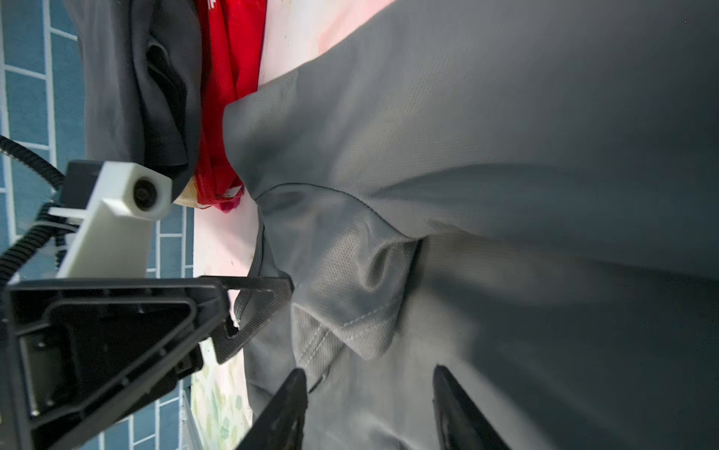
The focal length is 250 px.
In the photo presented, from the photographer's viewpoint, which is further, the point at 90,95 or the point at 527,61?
the point at 90,95

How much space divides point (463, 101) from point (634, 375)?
0.325ft

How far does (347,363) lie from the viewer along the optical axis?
0.524 ft

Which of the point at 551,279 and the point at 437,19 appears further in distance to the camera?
the point at 437,19

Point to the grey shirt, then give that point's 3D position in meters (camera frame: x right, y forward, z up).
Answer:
(341,312), at (-0.012, 0.125, -0.036)

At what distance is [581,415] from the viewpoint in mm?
78

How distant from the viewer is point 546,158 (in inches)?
3.28

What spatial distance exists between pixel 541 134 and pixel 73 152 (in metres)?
0.600

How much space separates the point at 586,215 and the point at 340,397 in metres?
0.161

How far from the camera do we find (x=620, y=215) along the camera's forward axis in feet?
0.231

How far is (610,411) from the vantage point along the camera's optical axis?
2.88 inches

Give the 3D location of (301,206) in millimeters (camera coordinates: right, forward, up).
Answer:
(-43, 172, 18)

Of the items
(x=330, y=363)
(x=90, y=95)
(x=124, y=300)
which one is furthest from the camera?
(x=90, y=95)

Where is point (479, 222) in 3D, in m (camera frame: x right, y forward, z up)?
(0.042, 0.093, 0.004)

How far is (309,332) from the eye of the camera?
152mm

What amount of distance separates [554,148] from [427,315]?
78mm

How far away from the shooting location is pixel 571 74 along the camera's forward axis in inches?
3.12

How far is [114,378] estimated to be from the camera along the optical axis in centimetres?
9.1
